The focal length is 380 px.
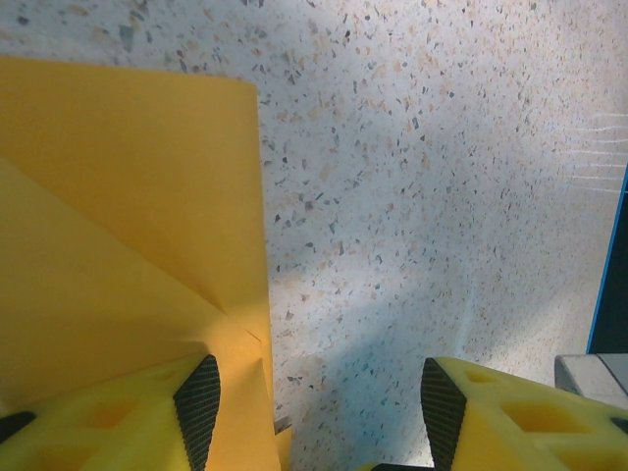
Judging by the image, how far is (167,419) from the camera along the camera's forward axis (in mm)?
65

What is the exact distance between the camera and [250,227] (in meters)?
0.10

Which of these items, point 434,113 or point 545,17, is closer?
point 434,113

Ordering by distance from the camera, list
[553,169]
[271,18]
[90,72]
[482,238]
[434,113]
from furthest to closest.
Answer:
[553,169]
[482,238]
[434,113]
[271,18]
[90,72]

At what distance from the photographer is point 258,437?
0.11 meters

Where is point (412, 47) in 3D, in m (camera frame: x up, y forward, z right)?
(0.065, 0.132, 0.034)

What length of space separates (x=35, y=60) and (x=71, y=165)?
0.02m

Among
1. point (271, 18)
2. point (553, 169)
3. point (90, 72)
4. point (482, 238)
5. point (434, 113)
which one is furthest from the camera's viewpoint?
point (553, 169)

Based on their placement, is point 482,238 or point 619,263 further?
point 619,263

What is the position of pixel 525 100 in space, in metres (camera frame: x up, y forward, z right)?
(0.075, 0.211, 0.118)

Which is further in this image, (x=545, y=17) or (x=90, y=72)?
(x=545, y=17)

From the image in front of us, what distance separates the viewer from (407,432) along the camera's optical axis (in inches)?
7.18

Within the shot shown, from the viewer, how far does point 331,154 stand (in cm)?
11.4

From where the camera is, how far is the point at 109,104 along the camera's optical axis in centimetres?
6.7

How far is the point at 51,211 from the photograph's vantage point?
0.06 m

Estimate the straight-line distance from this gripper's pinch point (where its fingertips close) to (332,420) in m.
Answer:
0.06

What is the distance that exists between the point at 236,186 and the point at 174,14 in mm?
37

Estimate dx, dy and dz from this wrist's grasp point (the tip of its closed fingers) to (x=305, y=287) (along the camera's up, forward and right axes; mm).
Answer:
(18, 23, -4)

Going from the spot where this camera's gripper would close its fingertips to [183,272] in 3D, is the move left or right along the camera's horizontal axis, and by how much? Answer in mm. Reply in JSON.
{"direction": "left", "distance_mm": 30}

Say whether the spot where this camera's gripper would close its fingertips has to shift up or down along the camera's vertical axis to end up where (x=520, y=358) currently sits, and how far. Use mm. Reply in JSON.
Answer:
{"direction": "down", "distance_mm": 63}

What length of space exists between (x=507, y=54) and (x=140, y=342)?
0.660 feet

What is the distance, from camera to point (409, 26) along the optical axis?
0.13 m

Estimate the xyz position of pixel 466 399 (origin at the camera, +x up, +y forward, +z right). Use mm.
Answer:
(-29, 67, 27)

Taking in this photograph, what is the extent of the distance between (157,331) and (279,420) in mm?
58

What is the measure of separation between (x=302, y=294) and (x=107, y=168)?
0.215ft

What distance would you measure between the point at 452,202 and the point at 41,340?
156mm

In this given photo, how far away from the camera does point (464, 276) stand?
0.641 feet
